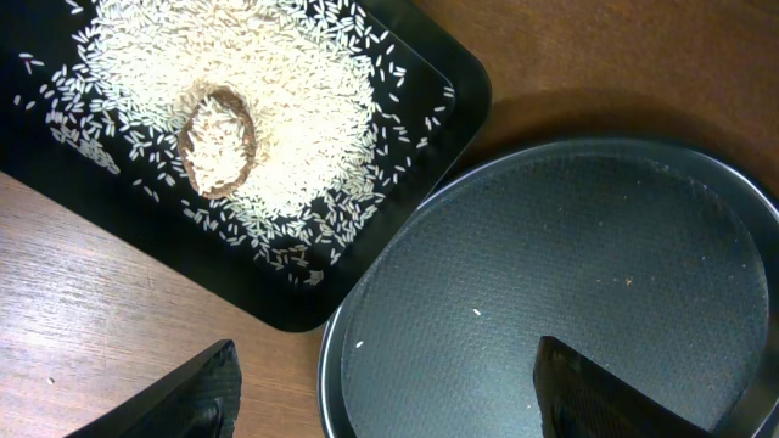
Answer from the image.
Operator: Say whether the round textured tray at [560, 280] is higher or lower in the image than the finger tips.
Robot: higher
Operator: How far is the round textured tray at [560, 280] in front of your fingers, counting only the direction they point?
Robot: 0.157 meters
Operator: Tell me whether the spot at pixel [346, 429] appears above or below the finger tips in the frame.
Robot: below
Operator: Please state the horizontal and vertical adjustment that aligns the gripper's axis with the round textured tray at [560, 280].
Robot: 0.117 meters right / 0.086 meters down
